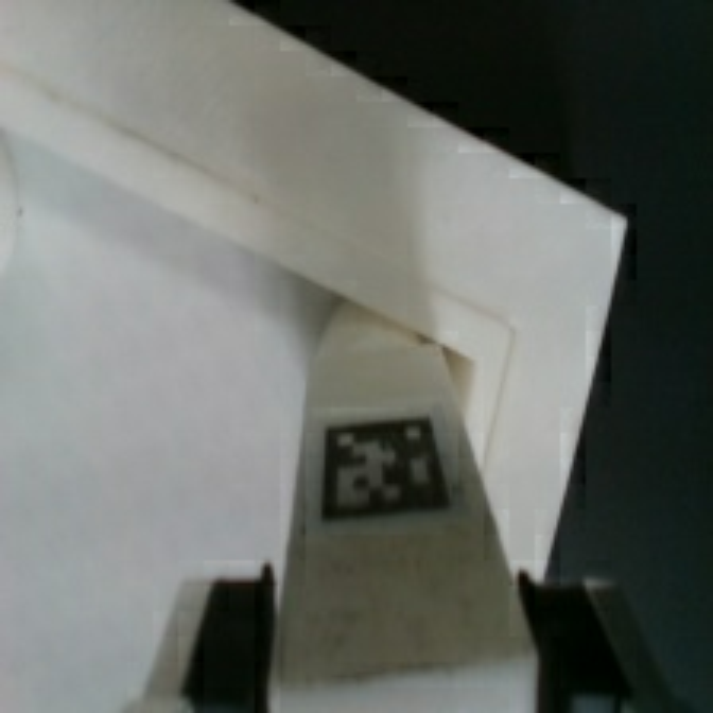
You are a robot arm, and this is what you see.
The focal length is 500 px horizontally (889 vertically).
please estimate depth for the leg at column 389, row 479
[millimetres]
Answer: roughly 78 mm
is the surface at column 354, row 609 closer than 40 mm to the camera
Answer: no
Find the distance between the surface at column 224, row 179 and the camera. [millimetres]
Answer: roughly 110 mm
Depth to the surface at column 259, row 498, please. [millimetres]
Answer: roughly 150 mm
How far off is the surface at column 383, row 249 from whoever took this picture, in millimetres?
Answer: roughly 114 mm
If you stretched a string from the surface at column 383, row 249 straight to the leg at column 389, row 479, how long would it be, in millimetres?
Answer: roughly 43 mm
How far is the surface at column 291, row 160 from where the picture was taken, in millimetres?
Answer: roughly 109 mm
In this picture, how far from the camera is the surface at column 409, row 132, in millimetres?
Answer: roughly 109 mm
